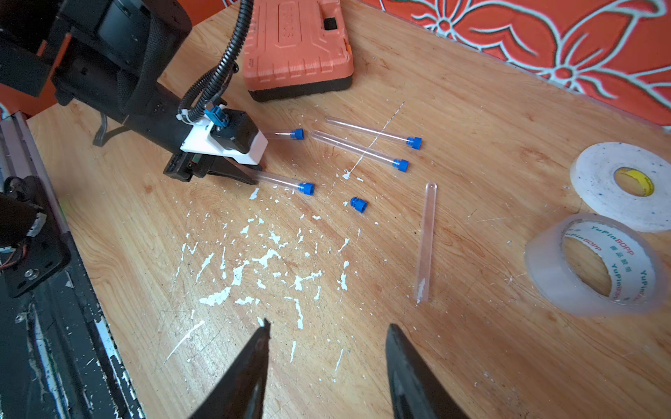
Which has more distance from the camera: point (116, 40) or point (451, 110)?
Point (451, 110).

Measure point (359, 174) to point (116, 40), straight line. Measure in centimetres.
28.7 cm.

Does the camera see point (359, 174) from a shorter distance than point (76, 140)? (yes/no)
Yes.

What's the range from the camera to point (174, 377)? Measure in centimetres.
25.6 cm.

